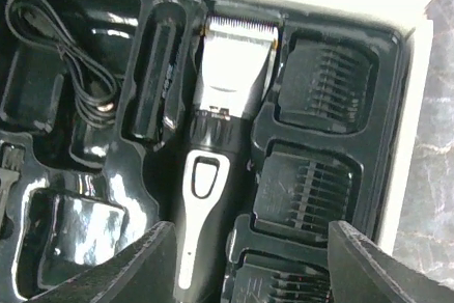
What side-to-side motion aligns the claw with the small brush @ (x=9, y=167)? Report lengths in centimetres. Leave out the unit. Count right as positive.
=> -13.6
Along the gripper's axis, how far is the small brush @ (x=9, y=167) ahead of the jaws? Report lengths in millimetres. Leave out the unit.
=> 81
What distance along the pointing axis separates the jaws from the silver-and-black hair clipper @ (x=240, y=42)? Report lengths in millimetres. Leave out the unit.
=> 143
